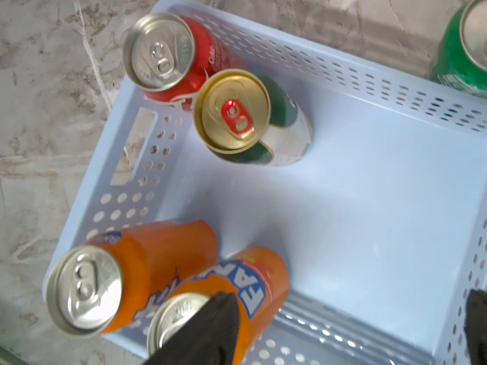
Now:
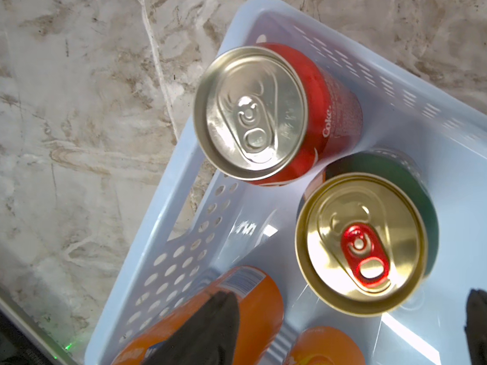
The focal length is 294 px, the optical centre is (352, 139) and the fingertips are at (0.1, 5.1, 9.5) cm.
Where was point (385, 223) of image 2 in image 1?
[246, 95]
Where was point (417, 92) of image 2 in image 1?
[284, 42]
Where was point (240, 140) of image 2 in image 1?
[155, 69]
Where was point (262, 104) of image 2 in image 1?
[166, 45]
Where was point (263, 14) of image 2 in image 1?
[171, 7]
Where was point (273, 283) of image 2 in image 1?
[206, 226]
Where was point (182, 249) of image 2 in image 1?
[124, 197]
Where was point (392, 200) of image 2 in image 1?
[248, 82]
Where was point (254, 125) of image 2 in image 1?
[162, 58]
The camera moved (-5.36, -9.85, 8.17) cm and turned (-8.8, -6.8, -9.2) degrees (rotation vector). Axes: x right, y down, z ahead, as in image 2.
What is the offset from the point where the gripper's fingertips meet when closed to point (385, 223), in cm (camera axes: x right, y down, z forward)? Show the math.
Match in image 1: (246, 95)
Lens distortion: small
Without the rotation = (246, 95) rotated by (8.8, 6.8, 9.2) degrees = (293, 36)
Shift in y = 36 - 223 = -187 px
Pixels from centre = 36 - 139 = -103 px
Depth = (focal length * move down - pixels from centre * move ahead) / shift = (294 * (-9.85) - (-103) * 8.17) / (-187) = (-2895.9 - (-841.51)) / (-187) = -2054.39 / (-187) = 11.0 cm
Right of the camera: about 1.3 cm
Down from the camera: about 2.9 cm
From the fingertips = (right, down, depth) - fingertips = (1.3, 2.9, 11.0) - (0.1, 5.1, 9.5) = (1.2, -2.2, 1.5) cm
If I closed now, would that point be between the fingertips? no
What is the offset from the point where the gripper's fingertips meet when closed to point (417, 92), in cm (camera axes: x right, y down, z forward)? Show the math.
Match in image 1: (284, 42)
Lens distortion: small
Without the rotation = (284, 42) rotated by (8.8, 6.8, 9.2) degrees = (337, -16)
Shift in y = -16 - 92 = -108 px
Pixels from centre = -16 - 139 = -155 px
Depth = (focal length * move down - pixels from centre * move ahead) / shift = (294 * (-9.85) - (-155) * 8.17) / (-108) = (-2895.9 - (-1266.35)) / (-108) = -1629.55 / (-108) = 15.1 cm
Right of the camera: about 3.4 cm
Down from the camera: about -2.2 cm
From the fingertips = (right, down, depth) - fingertips = (3.4, -2.2, 15.1) - (0.1, 5.1, 9.5) = (3.3, -7.3, 5.6) cm
If I closed now, would that point be between the fingertips? no
